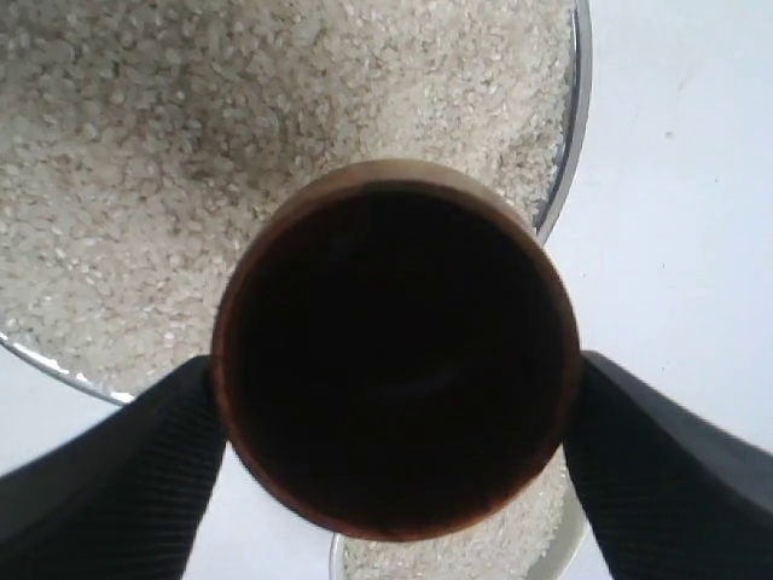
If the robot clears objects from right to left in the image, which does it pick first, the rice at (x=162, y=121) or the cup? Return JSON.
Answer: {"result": "the cup"}
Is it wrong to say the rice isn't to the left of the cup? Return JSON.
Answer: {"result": "yes"}
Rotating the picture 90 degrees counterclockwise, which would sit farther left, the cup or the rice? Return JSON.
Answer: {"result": "the rice"}
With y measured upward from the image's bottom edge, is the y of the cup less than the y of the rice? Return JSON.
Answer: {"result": "yes"}
